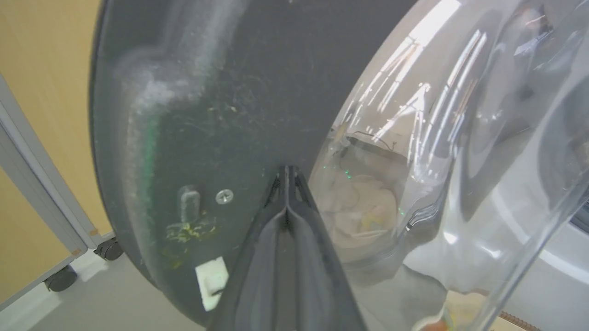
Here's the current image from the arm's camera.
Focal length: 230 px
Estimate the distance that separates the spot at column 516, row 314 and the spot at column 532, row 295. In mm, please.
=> 70 millimeters.
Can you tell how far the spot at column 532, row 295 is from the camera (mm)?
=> 410 millimeters.
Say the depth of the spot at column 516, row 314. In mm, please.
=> 443 millimeters.
